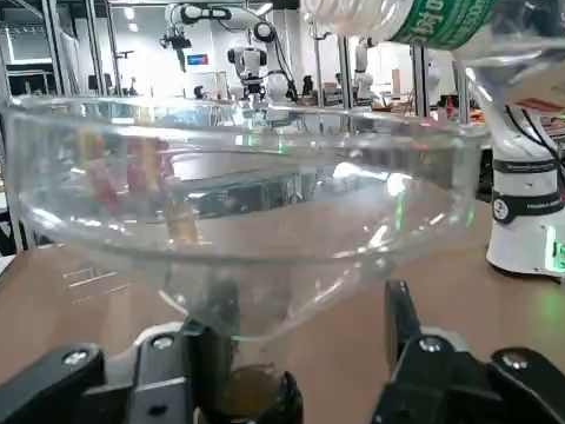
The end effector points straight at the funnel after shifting 0 in left and 2 in up.
